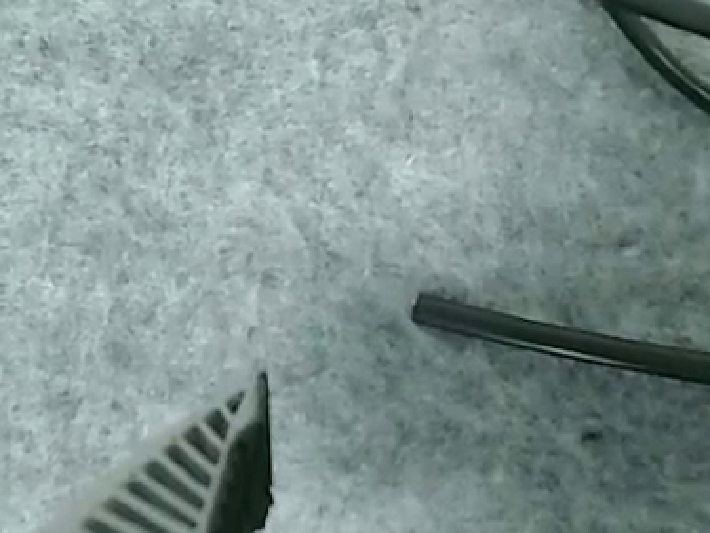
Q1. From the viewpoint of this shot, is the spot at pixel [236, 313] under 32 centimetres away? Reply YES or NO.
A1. YES

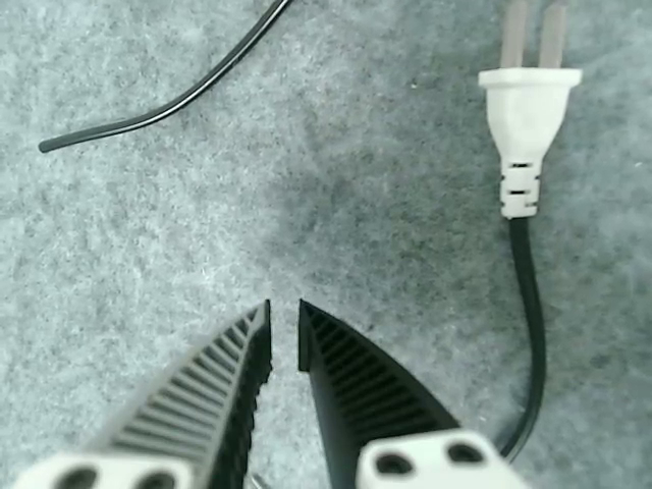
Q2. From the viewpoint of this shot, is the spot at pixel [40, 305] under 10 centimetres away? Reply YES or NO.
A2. NO

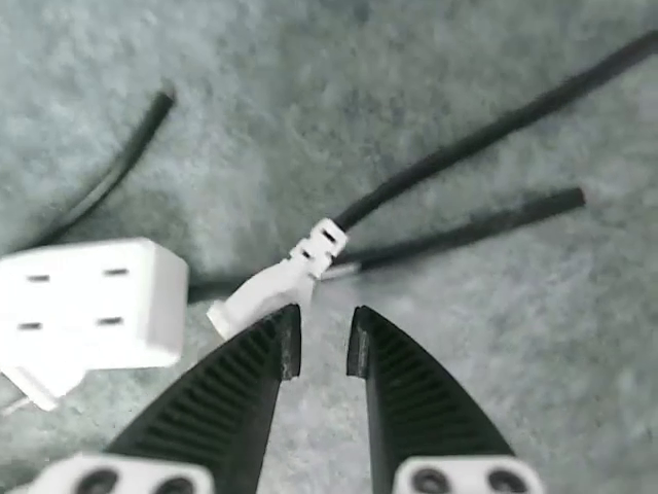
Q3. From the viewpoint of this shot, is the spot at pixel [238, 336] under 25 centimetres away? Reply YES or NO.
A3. YES

